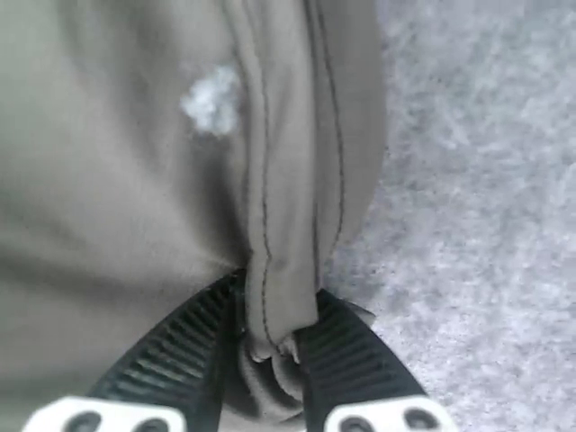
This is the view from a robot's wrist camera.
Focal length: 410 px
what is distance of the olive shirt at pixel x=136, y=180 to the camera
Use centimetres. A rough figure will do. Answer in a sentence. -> The camera sees the olive shirt at pixel x=136, y=180 at a depth of 11 cm.
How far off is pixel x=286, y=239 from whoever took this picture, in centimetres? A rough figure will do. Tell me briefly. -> The distance between the lens and pixel x=286, y=239 is 11 cm.
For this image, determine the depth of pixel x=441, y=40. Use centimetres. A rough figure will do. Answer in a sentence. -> The estimated depth of pixel x=441, y=40 from the camera is 9 cm.
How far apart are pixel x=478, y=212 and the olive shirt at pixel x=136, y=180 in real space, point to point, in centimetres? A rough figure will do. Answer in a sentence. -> In the real scene, pixel x=478, y=212 and the olive shirt at pixel x=136, y=180 are separated by 10 cm, point to point.
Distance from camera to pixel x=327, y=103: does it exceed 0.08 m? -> Yes
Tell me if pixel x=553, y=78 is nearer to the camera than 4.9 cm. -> No
